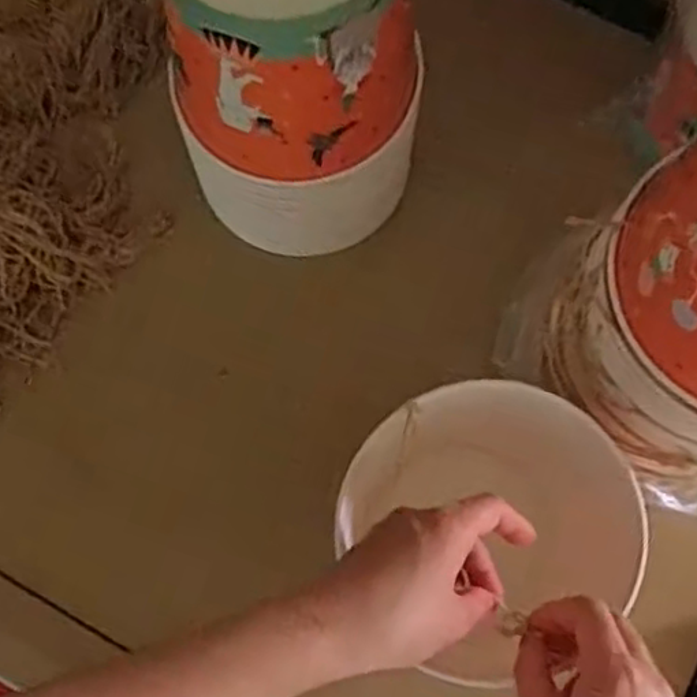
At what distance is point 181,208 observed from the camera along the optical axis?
64.5cm

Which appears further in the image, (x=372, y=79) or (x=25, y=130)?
(x=25, y=130)

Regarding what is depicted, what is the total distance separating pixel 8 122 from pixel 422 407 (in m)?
0.389

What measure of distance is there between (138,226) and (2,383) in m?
0.152

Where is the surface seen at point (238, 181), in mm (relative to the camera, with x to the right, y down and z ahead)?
(-79, -118, 613)

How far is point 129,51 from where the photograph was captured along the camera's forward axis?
664 mm

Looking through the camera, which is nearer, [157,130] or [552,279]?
[552,279]

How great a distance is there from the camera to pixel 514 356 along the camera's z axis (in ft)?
1.866

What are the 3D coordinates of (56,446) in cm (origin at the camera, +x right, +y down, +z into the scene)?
(-21.9, 7.4, 63.0)

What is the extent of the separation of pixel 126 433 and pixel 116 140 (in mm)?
226

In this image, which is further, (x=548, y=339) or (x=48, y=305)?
(x=48, y=305)

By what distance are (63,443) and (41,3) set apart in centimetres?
33.6

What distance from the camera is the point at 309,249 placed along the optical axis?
2.121 ft

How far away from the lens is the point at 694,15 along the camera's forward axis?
20.76 inches

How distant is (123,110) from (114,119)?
11 mm

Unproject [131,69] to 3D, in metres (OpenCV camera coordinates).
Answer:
(-0.168, -0.214, 0.666)

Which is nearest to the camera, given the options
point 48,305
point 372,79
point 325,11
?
point 325,11

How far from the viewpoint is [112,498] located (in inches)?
25.39

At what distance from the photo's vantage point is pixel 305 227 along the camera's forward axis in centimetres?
63.2

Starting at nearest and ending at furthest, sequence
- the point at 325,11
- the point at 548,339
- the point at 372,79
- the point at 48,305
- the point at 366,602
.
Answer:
the point at 366,602, the point at 325,11, the point at 372,79, the point at 548,339, the point at 48,305

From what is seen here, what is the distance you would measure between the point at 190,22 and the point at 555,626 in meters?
0.362

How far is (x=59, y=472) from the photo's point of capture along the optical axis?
0.631 m

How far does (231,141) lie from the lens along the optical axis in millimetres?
514
